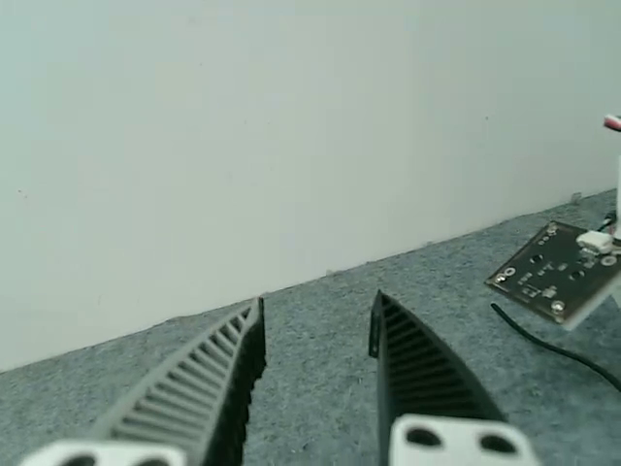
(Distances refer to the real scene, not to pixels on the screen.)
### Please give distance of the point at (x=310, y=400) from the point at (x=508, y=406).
0.140 meters

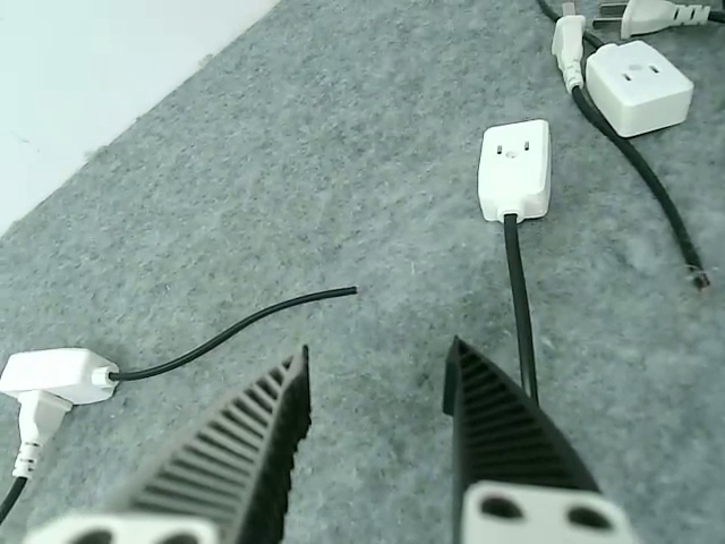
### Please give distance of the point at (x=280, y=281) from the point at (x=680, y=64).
0.227 meters

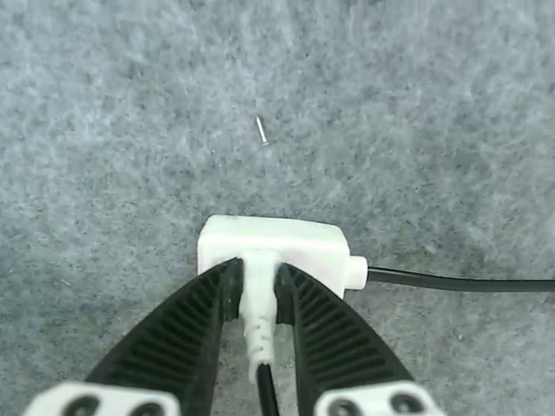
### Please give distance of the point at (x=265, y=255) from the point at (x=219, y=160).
0.037 meters

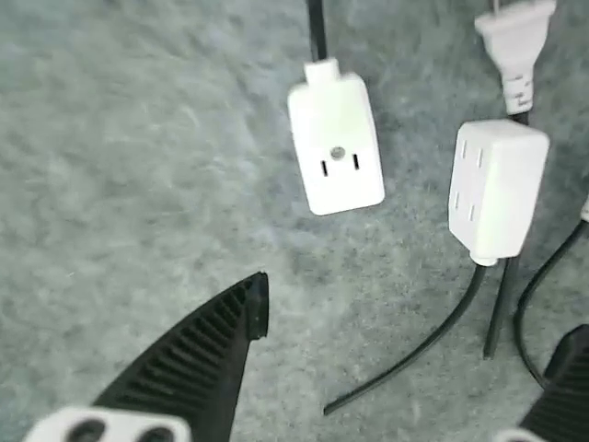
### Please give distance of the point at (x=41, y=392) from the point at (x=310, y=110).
0.222 meters

